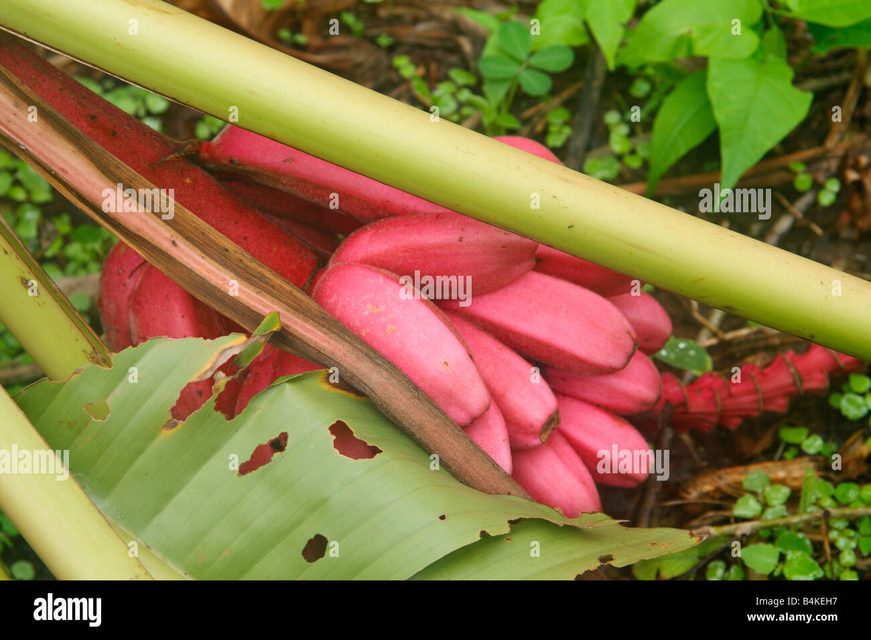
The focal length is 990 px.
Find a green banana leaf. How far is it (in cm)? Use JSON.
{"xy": [297, 481], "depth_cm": 34.0}
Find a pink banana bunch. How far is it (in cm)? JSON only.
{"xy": [482, 322], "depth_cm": 40.1}
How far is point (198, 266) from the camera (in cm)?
35.4
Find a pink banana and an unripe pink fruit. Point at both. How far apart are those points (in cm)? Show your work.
Pink banana: at (309, 176), depth ≈ 39.2 cm
Unripe pink fruit: at (441, 250), depth ≈ 37.9 cm
Difference across the image ≈ 6.0 cm
Depth difference = 39.2 − 37.9 = 1.3 cm
Distance = √(difference across the image² + depth difference²) = √(6.0² + 1.3²) = 6.1 cm
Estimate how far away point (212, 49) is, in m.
0.329
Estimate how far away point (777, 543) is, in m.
0.474
